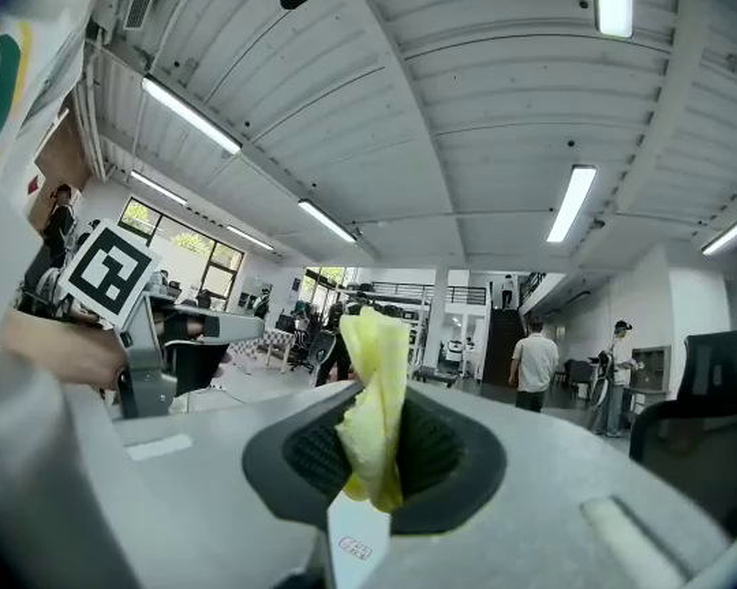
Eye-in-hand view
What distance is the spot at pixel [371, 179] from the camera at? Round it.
2.3m
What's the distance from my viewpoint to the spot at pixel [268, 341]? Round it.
3.3m
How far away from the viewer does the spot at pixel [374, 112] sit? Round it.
1.4m
